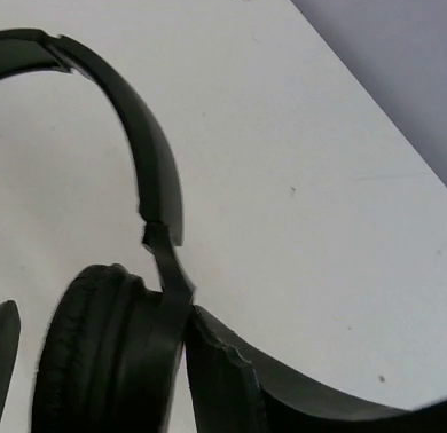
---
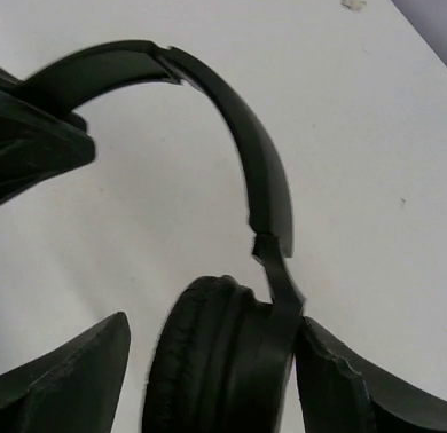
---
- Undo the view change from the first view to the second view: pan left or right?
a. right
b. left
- a
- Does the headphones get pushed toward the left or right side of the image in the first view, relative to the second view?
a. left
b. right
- a
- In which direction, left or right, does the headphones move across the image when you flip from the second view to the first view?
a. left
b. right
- a
